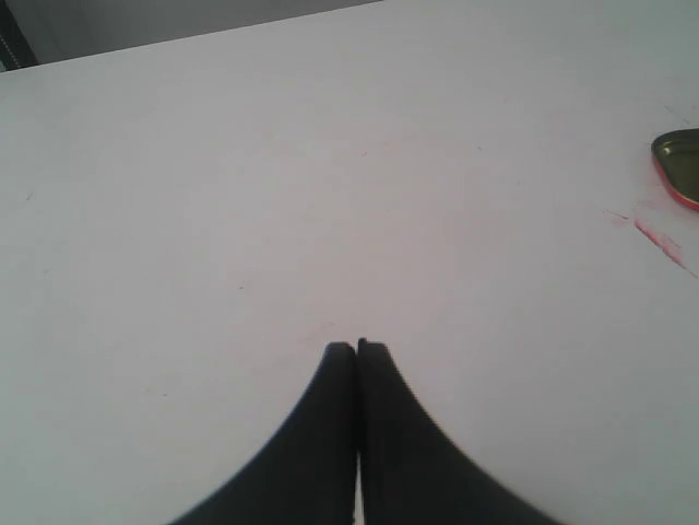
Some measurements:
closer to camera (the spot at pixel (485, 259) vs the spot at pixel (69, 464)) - The spot at pixel (69, 464)
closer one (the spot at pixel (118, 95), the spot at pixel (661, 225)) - The spot at pixel (661, 225)
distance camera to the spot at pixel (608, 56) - 533 millimeters
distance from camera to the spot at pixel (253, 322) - 330 millimeters
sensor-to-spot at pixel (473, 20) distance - 634 millimeters
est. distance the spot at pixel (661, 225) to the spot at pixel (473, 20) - 379 millimeters
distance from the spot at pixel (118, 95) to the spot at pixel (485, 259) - 453 millimeters
